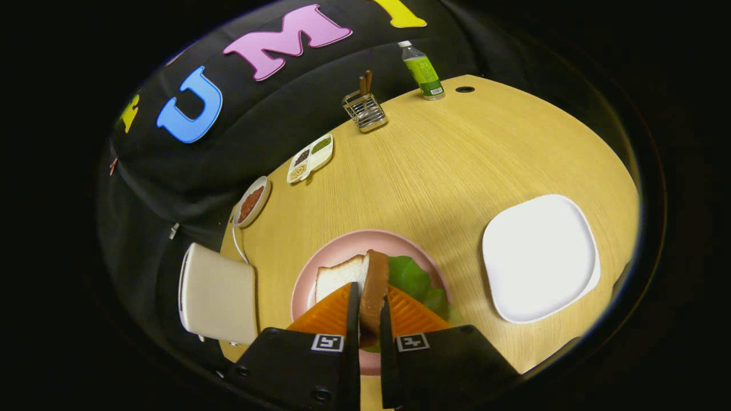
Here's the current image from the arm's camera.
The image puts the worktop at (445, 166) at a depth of 250mm.
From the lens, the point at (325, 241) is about 285mm away.
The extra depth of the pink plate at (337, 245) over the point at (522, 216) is 81mm.
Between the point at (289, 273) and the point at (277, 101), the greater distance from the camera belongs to the point at (277, 101).
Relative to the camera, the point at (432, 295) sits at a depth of 146mm.
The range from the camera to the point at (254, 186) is 599mm.
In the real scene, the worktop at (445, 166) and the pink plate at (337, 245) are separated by 197mm, point to point.
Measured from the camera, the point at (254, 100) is 409mm away.
